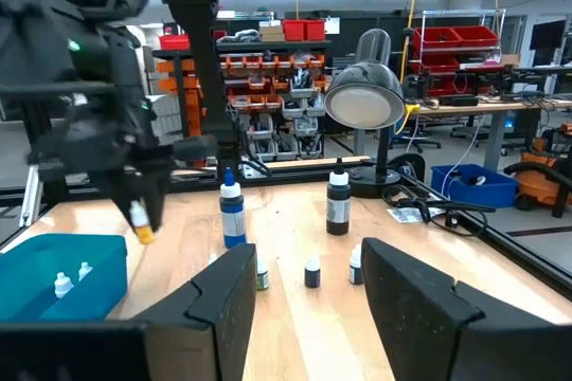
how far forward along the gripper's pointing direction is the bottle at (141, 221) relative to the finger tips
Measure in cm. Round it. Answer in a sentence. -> For the fingertips to be even with the bottle at (141, 221), the arm must advance 24 cm.
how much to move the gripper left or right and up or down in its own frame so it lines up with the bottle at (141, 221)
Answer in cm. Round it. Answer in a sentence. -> To line the gripper up with the bottle at (141, 221) in its own frame, it should move 16 cm left and 10 cm down.
